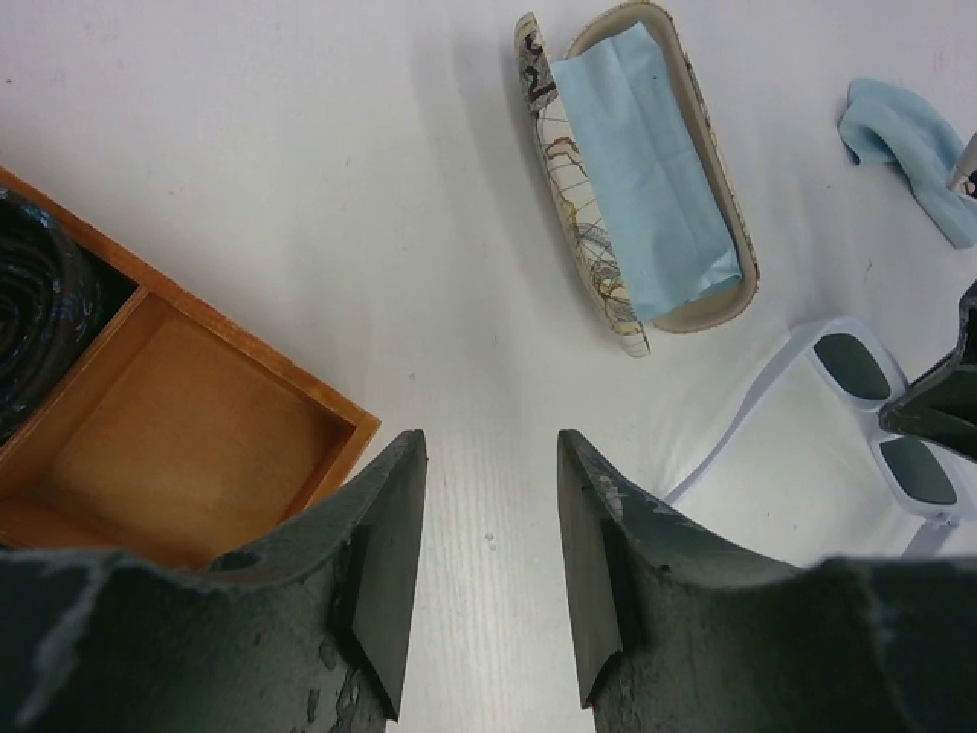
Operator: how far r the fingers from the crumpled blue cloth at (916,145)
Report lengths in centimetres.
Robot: 39 centimetres.
